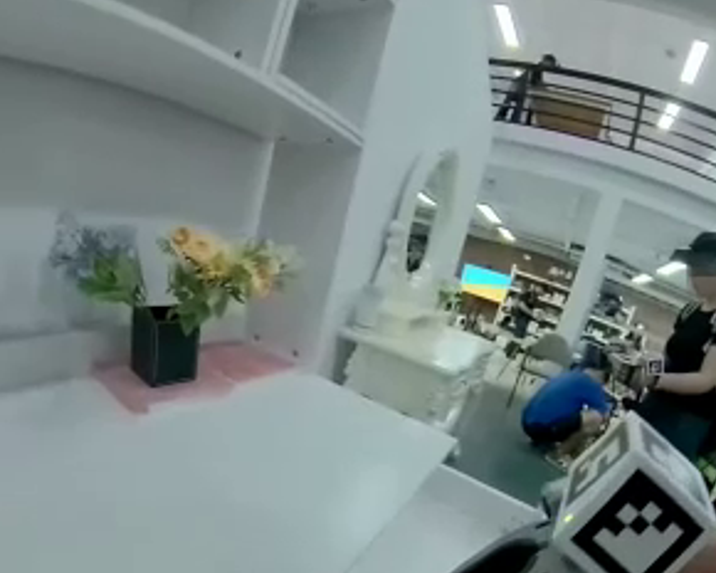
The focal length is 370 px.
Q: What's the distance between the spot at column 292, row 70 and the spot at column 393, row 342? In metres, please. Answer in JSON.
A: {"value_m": 0.945}
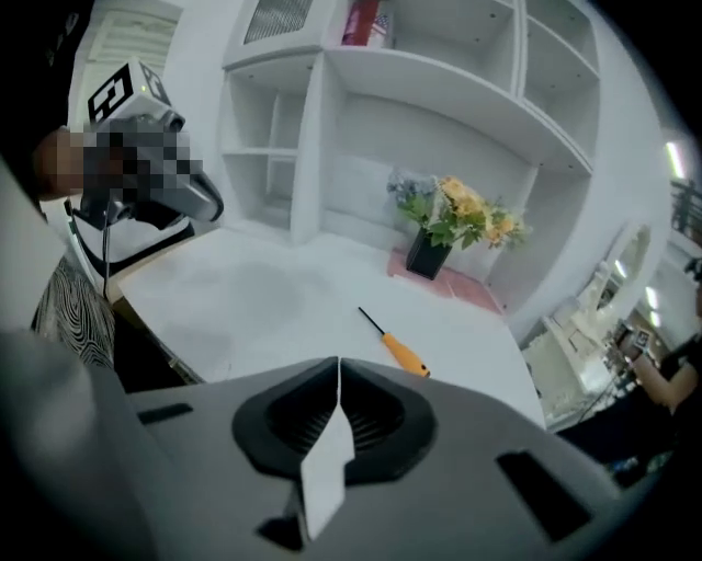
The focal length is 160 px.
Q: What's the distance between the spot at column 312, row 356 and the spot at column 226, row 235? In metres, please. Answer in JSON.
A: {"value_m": 0.469}
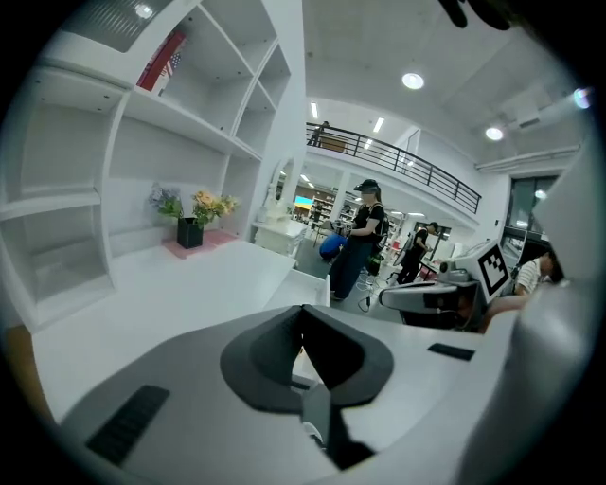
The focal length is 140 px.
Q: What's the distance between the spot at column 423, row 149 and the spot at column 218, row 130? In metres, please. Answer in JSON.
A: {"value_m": 6.031}
